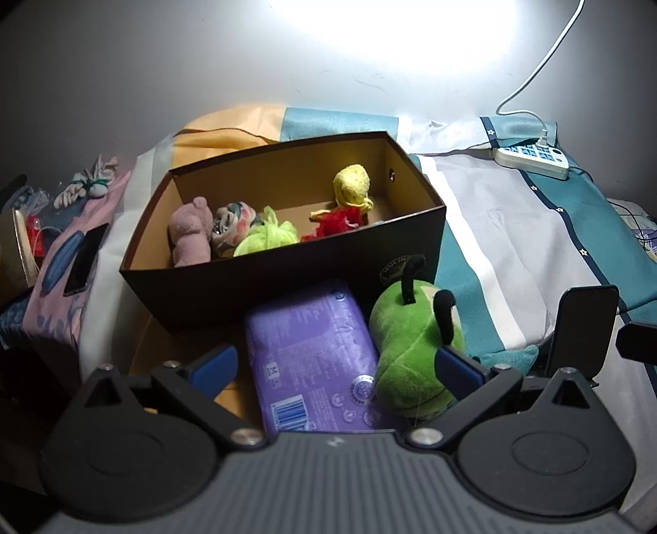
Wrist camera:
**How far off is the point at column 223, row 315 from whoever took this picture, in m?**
Around 0.297 metres

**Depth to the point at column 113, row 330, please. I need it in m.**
Around 0.338 metres

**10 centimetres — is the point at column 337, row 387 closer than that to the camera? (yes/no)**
No

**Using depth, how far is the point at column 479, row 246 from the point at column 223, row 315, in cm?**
Around 32.5 centimetres

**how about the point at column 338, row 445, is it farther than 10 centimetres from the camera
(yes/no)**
No

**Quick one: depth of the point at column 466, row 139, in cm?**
Around 54.3 centimetres

